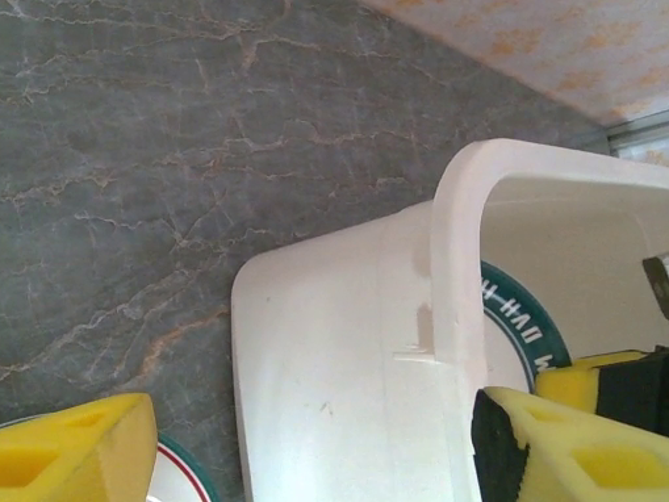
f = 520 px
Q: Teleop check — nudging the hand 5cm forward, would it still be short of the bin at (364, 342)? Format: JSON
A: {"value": true}
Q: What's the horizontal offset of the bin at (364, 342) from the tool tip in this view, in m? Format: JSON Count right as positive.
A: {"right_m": 0.020}
